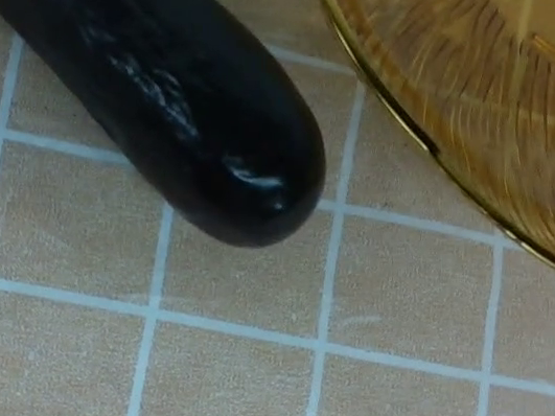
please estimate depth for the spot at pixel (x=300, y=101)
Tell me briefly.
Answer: Somewhere near 9.1 in.
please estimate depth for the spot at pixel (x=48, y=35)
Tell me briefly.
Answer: Somewhere near 8.7 in.
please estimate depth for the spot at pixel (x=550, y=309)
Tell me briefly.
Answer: Somewhere near 11.2 in.
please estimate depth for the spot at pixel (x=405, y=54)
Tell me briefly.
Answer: Somewhere near 10.8 in.
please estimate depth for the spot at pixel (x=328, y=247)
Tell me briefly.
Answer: Somewhere near 10.4 in.
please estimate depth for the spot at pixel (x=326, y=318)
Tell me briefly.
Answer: Somewhere near 10.3 in.
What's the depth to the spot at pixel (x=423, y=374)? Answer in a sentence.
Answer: The spot at pixel (x=423, y=374) sits about 10.5 in away.
